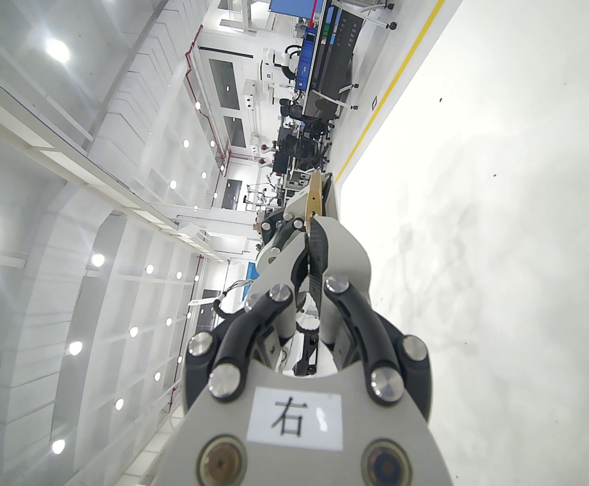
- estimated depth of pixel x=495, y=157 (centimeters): 19
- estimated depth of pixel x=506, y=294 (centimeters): 17
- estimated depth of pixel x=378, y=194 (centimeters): 42
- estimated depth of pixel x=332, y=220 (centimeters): 12
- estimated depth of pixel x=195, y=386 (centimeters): 6
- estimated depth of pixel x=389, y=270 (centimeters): 36
